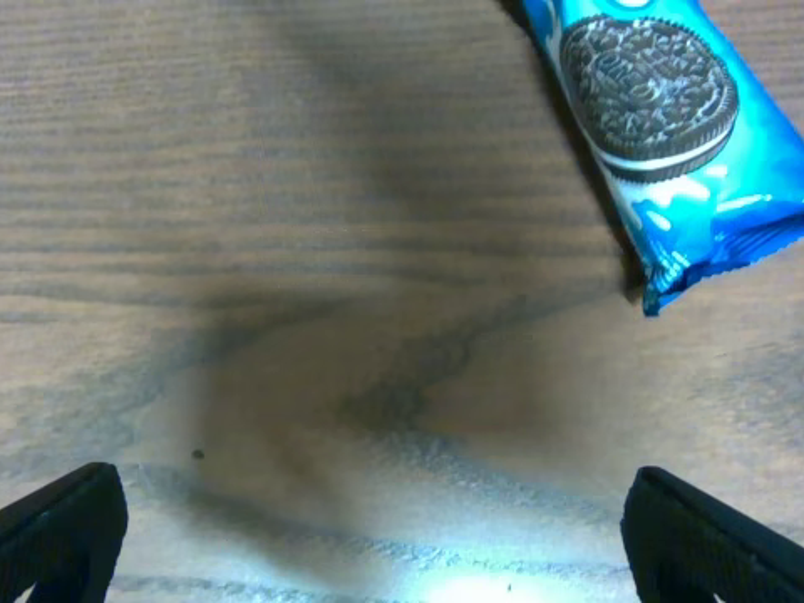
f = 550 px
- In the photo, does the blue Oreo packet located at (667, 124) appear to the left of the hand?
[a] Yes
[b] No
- b
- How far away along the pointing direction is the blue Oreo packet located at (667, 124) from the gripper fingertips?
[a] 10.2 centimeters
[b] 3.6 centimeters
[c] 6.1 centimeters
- c
